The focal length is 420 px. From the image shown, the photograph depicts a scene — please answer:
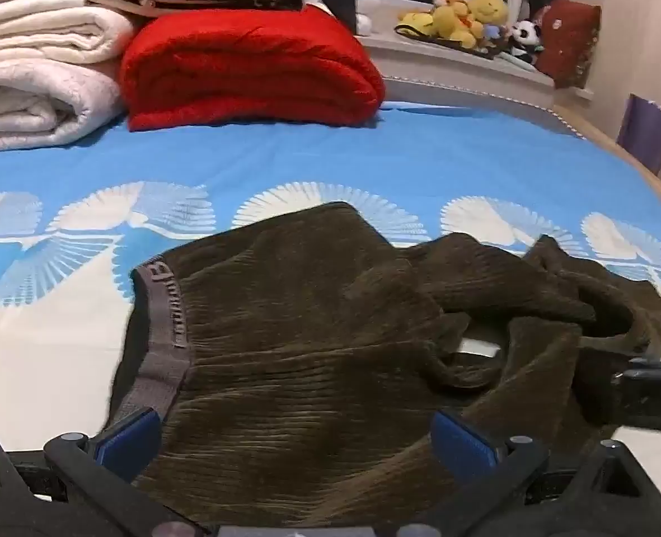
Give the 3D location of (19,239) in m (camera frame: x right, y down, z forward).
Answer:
(-0.473, -0.059, 0.506)

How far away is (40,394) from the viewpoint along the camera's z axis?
0.317m

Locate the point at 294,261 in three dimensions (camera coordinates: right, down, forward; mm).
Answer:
(-41, -8, 474)

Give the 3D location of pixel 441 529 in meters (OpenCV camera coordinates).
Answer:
(0.020, 0.043, 0.058)

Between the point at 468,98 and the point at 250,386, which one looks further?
the point at 468,98

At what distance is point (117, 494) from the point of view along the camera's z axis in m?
0.062

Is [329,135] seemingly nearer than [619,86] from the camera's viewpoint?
Yes

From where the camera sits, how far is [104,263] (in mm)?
476

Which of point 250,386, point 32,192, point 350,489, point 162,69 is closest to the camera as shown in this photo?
point 350,489

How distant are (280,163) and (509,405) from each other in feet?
1.876

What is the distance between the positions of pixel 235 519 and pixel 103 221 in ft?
1.564

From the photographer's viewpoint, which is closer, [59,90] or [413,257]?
[413,257]

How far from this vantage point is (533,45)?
1.367m

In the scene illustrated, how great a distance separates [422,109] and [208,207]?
71.4 cm

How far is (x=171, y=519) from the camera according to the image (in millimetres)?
57

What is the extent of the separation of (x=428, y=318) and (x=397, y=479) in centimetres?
16.2

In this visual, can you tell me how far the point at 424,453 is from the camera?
0.909ft

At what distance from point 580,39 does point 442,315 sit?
1482 mm

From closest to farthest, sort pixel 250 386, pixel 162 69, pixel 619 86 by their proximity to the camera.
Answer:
1. pixel 250 386
2. pixel 162 69
3. pixel 619 86

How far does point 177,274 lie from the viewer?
1.448 feet

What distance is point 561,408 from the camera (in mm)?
324

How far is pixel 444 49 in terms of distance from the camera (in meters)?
1.284

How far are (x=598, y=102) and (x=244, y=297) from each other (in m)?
1.626
